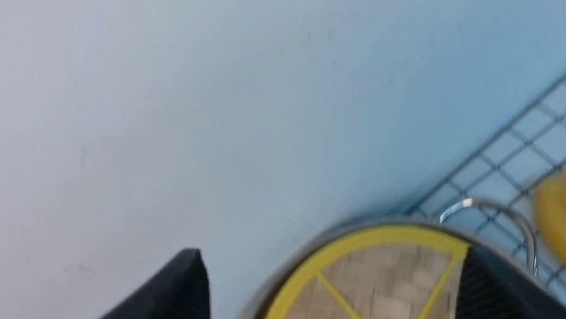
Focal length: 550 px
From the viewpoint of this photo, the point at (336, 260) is 45.3 cm away.
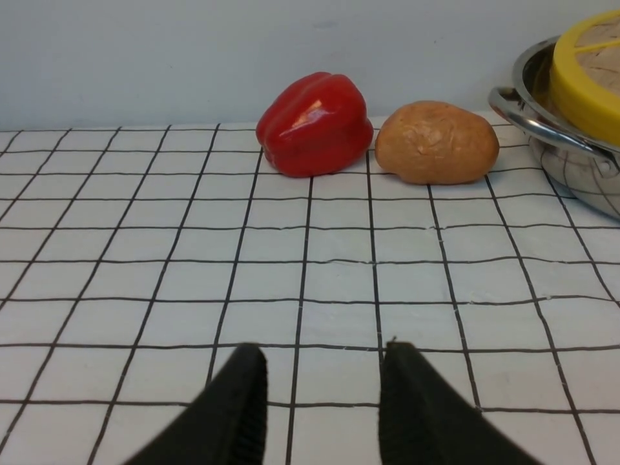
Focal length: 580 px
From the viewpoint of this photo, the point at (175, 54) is 53.4 cm away.
